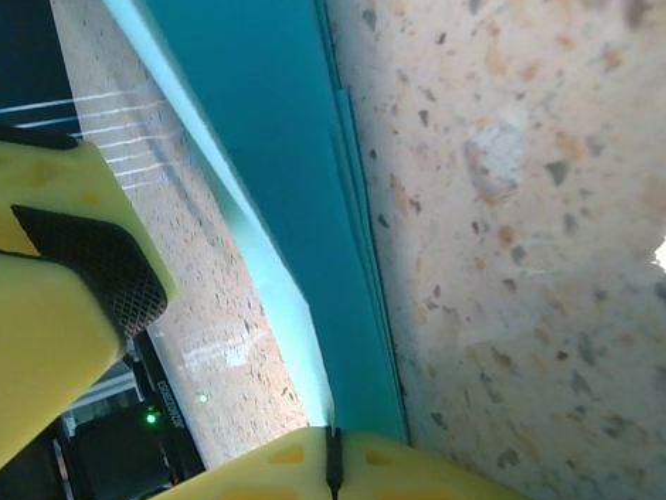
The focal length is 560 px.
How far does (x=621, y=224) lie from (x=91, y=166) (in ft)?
0.279

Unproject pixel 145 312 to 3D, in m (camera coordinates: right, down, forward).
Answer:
(-0.029, 0.010, 0.086)

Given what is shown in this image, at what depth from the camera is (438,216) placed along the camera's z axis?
67 mm

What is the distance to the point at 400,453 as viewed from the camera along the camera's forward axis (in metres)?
0.079

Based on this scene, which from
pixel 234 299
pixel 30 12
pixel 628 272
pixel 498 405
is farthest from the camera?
pixel 30 12

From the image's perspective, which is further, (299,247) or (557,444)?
(299,247)

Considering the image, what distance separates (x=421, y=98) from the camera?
0.064 metres

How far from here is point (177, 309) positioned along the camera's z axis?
27.1 centimetres

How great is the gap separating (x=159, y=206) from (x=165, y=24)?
169 millimetres

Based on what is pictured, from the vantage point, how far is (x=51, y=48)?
51.4cm

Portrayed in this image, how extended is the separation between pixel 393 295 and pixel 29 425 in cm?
5.2

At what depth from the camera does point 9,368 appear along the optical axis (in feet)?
0.222

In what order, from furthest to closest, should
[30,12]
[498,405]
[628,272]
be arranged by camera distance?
[30,12] > [498,405] > [628,272]

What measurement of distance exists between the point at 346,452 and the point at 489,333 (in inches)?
1.14

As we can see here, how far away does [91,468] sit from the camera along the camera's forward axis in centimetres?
36.3

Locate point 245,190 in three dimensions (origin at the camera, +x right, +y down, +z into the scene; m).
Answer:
(-0.013, -0.009, 0.081)

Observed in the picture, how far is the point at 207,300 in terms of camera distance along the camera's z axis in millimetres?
200

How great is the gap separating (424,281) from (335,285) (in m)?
0.015

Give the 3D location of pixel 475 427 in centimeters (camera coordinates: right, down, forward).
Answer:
(1.9, 2.3, 7.2)

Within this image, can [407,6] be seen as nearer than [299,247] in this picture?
Yes

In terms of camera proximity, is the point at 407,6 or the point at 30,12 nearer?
the point at 407,6

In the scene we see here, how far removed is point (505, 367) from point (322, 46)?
0.159 ft

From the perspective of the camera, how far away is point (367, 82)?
7.3 cm
